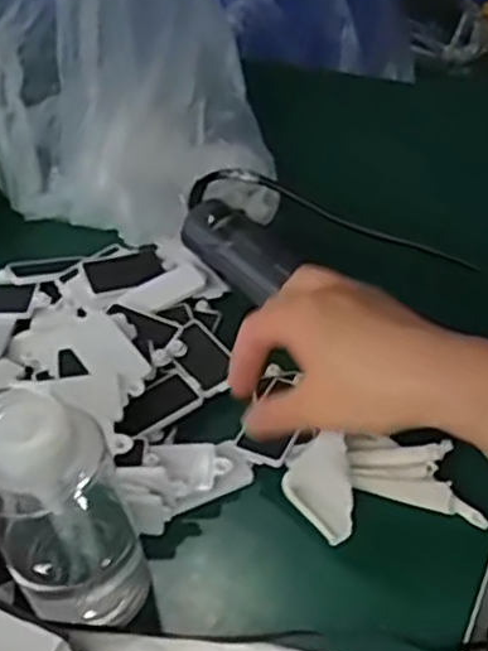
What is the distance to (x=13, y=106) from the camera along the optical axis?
2.011ft

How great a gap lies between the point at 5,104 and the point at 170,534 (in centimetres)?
35.7

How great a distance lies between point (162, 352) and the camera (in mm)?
501

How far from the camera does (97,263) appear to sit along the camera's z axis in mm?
571

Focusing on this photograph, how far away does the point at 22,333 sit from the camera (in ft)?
1.79

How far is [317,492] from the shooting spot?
0.44 metres

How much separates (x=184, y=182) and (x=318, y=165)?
0.994 feet

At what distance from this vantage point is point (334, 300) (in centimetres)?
39.2

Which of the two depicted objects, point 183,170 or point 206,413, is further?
point 183,170

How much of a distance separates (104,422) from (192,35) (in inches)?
12.21

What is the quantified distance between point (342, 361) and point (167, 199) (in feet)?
0.90

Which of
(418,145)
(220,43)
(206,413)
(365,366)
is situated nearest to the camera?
(365,366)

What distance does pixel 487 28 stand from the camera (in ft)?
6.59

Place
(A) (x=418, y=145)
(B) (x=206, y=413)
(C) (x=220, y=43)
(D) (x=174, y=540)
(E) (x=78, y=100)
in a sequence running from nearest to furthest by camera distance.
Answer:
1. (D) (x=174, y=540)
2. (B) (x=206, y=413)
3. (E) (x=78, y=100)
4. (C) (x=220, y=43)
5. (A) (x=418, y=145)

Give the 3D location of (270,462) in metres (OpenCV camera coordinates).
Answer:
(0.015, 0.079, 0.459)

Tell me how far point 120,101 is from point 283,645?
14.86 inches

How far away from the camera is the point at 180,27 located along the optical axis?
0.59 meters

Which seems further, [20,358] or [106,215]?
[106,215]

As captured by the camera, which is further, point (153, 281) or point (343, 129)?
point (343, 129)

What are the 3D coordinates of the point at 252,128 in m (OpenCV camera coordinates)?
(0.007, -0.157, 0.647)

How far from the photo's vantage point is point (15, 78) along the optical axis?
613 millimetres

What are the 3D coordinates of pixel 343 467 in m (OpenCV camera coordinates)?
(0.054, 0.077, 0.432)

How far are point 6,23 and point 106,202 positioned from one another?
16.5cm
